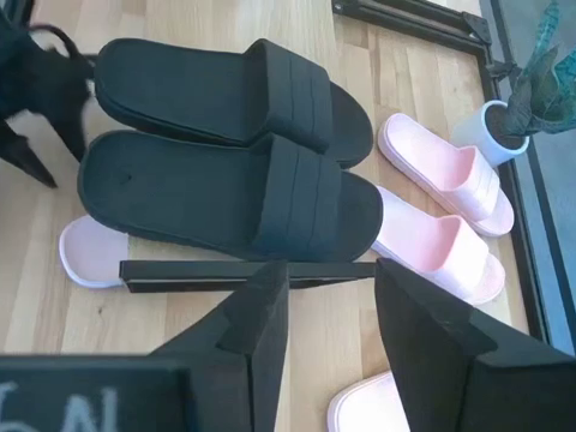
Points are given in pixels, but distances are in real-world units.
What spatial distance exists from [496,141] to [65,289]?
606 millimetres

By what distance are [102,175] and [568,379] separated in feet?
0.938

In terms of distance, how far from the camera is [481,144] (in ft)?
1.926

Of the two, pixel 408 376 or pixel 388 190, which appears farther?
pixel 388 190

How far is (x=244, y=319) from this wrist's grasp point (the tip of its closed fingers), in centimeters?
4.4

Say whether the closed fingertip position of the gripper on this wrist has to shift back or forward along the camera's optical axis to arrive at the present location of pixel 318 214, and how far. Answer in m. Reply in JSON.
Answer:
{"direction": "forward", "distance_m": 0.185}

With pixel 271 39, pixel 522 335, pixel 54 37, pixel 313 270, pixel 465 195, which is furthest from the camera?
pixel 465 195

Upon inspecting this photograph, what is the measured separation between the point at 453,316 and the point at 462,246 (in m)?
0.482

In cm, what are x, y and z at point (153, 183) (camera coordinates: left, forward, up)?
(9.8, 28.4, 2.4)

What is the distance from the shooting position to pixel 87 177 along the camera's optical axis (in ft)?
0.883

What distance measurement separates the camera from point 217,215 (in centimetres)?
29.2

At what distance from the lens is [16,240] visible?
399mm

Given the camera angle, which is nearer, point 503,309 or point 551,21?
point 551,21

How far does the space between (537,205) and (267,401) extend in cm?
238.1

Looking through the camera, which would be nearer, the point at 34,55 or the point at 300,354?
the point at 34,55

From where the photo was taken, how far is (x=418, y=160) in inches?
22.63

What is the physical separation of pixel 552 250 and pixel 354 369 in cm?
199.5

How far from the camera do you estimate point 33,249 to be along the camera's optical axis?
0.401 metres

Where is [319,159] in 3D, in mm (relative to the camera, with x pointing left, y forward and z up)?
(-25, 301, 44)

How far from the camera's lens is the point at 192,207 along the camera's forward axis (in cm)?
28.8

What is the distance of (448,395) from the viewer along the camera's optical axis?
0.065m

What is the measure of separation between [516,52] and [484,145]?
7.618 ft

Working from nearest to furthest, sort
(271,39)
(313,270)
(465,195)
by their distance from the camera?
(313,270) → (271,39) → (465,195)

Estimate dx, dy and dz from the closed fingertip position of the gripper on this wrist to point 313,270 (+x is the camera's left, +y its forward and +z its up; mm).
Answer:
(-7, 191, -24)

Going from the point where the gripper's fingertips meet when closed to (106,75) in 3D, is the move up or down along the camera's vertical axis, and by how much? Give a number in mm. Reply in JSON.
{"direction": "up", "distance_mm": 125}

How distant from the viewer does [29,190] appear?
1.370 ft

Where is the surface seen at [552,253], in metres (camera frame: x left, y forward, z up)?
(-1.381, 1.969, -0.196)
